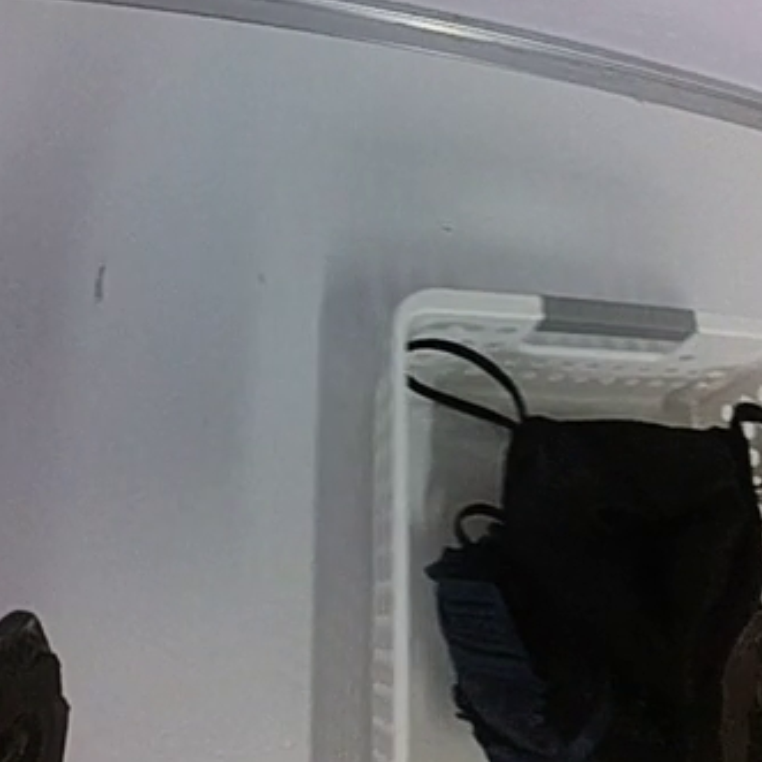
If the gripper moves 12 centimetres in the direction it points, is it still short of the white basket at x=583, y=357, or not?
yep
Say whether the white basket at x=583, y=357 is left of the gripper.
nope
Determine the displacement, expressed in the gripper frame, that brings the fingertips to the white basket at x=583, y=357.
right 8.6 centimetres / down 10.7 centimetres / forward 24.7 centimetres
